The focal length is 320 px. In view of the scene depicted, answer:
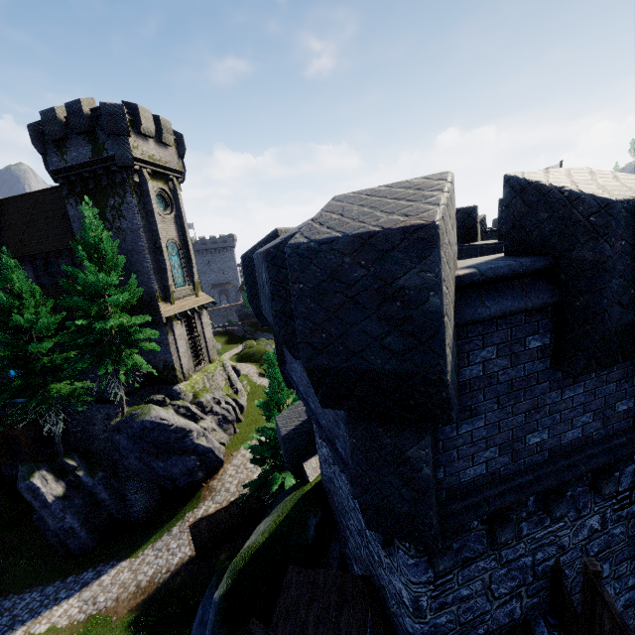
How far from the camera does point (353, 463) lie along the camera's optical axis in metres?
3.63

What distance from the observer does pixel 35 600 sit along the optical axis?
18.1 meters

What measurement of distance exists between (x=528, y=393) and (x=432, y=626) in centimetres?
370

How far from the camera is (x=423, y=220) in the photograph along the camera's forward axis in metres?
2.37

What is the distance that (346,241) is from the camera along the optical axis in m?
2.63

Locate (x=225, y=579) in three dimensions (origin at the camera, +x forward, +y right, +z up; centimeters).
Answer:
(785, -227, -649)

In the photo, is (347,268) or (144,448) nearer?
(347,268)

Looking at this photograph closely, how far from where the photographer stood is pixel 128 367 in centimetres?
1786

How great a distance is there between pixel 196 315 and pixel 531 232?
28063 millimetres

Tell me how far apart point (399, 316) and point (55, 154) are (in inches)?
1174

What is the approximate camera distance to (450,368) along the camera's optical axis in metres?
2.68

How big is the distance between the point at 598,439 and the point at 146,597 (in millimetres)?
22595

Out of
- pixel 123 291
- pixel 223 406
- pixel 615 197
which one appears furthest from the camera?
pixel 223 406

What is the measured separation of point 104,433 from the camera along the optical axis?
23.4 metres

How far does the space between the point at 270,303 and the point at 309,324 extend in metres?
2.04

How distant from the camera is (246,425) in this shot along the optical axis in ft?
92.2

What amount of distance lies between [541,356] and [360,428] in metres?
2.19

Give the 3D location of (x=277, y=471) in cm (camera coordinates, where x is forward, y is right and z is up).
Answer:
(1773, -224, -862)

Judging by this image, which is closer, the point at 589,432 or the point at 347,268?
the point at 347,268

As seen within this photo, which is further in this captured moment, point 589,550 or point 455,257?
point 589,550

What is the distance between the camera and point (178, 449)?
21.4 metres

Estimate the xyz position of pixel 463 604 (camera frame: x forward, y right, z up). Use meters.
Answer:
(4.61, 2.13, -4.17)

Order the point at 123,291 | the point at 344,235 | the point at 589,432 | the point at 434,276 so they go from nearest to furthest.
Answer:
the point at 434,276, the point at 344,235, the point at 589,432, the point at 123,291
